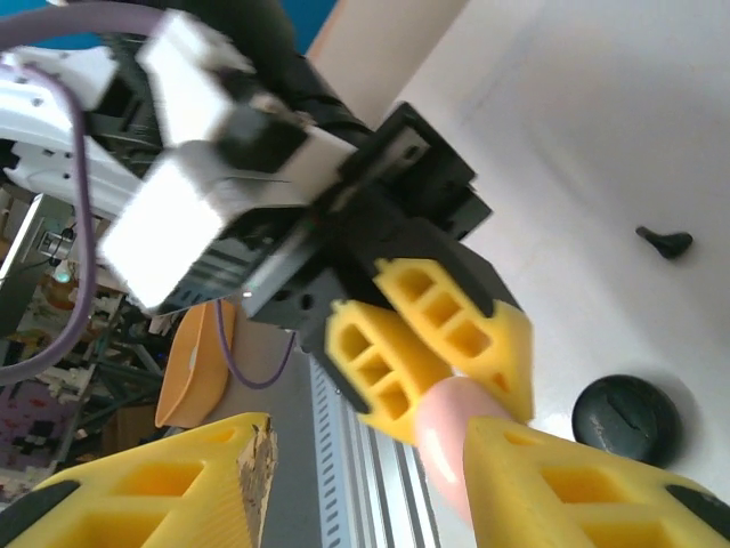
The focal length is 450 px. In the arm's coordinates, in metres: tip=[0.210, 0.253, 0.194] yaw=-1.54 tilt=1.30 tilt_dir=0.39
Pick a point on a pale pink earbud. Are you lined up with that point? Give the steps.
Pale pink earbud: at (454, 400)
Where the gripper would land, going straight down: (722, 531)
Error right in the picture ~ -0.003 m
Error up in the picture ~ 0.017 m
Picture right, in the arm's axes = (cos(yaw), sin(yaw)) = (cos(-1.54), sin(-1.54)) = (0.031, -1.000)
Picture up, in the arm's axes = (-sin(yaw), cos(yaw)) = (1.000, 0.031)
Move = error right * picture right + error up * picture up = -0.003 * (0.031, -1.000) + 0.017 * (1.000, 0.031) = (0.017, 0.004) m
New position = tip + move = (0.210, 0.253) + (0.017, 0.004) = (0.227, 0.257) m
Length of the move = sqrt(0.017**2 + 0.004**2) = 0.017 m
Lined up (within 0.02 m)? 0.017 < 0.02, so yes
